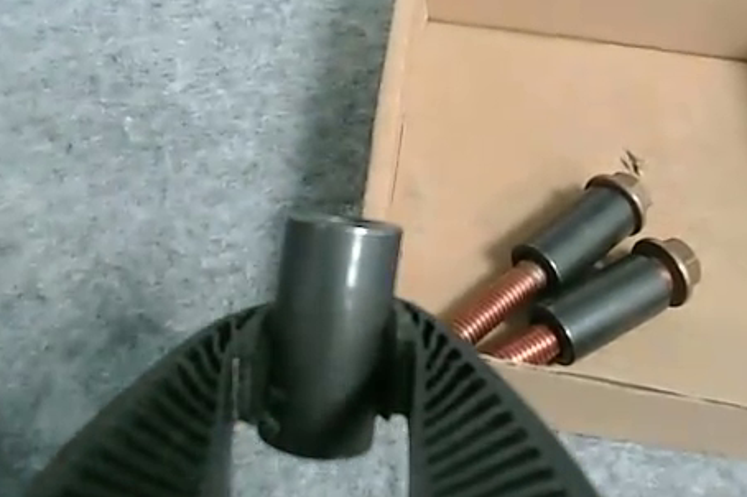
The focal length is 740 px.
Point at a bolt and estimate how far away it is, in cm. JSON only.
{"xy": [611, 209], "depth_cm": 20.3}
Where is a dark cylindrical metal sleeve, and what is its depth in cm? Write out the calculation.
Position in the image: (329, 320)
Edge pixels: (265, 329), (385, 345)
Apparent span = √((385 - 265)² + (345 - 329)²) = 121 px
Actual span ≈ 1.8 cm
Distance = focal length × actual span / apparent span = 740 × 1.8 / 121 = 11.0 cm
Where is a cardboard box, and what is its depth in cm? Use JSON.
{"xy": [555, 58], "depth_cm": 26.0}
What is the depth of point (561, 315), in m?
0.182
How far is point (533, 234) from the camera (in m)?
0.202
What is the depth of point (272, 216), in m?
0.213
